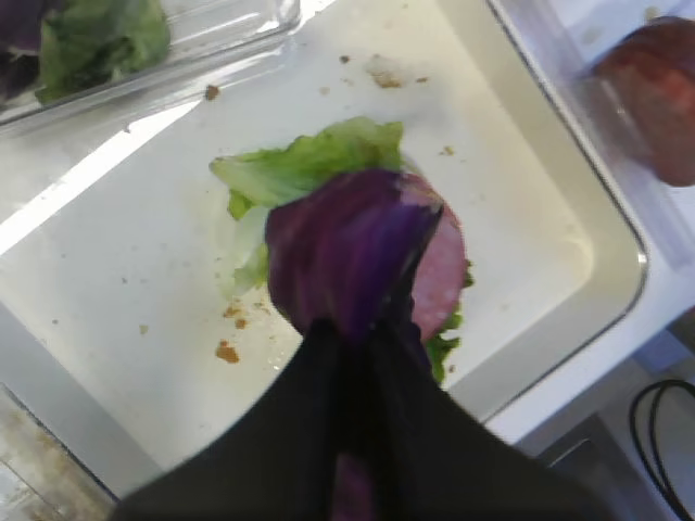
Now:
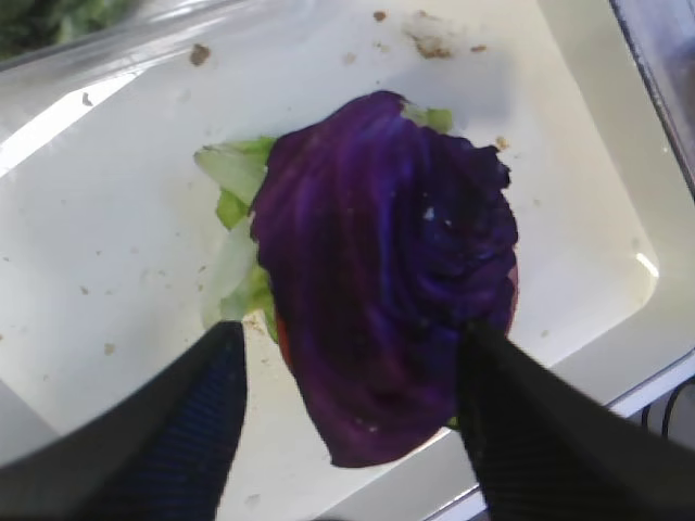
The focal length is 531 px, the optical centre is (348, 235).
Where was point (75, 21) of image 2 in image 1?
[122, 69]
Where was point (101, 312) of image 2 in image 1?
[136, 298]
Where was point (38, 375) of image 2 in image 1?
[85, 353]
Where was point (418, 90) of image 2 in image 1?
[378, 111]
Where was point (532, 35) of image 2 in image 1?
[463, 67]
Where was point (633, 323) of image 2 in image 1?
[574, 296]
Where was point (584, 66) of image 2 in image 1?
[505, 88]
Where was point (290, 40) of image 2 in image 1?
[279, 79]
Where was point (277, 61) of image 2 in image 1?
[270, 94]
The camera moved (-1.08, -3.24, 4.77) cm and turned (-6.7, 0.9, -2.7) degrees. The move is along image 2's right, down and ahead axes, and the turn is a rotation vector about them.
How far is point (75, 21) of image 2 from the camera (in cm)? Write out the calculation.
Same point in image 1: (122, 69)
Lens distortion: small
With the camera's turn undone = (122, 69) rotated by (6.7, -0.9, 2.7) degrees = (111, -15)
Shift in x = 111 - 75 = 36 px
Pixels from centre = 111 - 348 = -237 px
Depth = (focal length * move right - pixels from centre * move ahead) / shift = (531 * (-1.08) - (-237) * 4.77) / 36 = (-573.48 - (-1130.49)) / 36 = 557.01 / 36 = 15.5 cm
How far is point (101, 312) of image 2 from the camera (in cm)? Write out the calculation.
Same point in image 1: (136, 298)
Lens distortion: small
With the camera's turn undone = (136, 298) rotated by (6.7, -0.9, 2.7) degrees = (126, 226)
Shift in y = 226 - 312 = -86 px
Pixels from centre = 226 - 235 = -9 px
Depth = (focal length * move down - pixels from centre * move ahead) / shift = (531 * (-3.24) - (-9) * 4.77) / (-86) = (-1720.44 - (-42.93)) / (-86) = -1677.51 / (-86) = 19.5 cm
